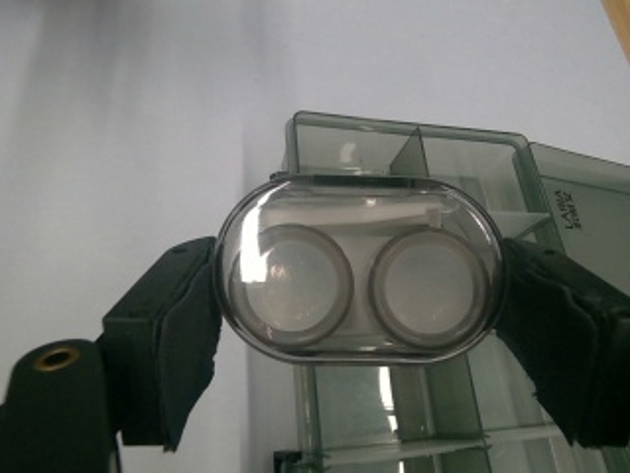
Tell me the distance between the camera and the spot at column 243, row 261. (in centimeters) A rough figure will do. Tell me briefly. Somewhere near 8 cm.
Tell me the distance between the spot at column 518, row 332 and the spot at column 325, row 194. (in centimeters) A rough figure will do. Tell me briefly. About 5 cm apart.
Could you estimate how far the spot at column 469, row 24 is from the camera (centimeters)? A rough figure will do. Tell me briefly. Maybe 33 cm.
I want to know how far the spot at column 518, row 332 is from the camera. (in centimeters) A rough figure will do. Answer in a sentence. I'd say 9 cm.
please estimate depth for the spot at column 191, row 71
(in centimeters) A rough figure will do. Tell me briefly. Somewhere near 24 cm.
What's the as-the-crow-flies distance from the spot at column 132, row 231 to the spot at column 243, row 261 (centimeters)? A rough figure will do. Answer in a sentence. It's about 14 cm.
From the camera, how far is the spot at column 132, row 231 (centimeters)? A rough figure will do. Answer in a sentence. I'd say 20 cm.
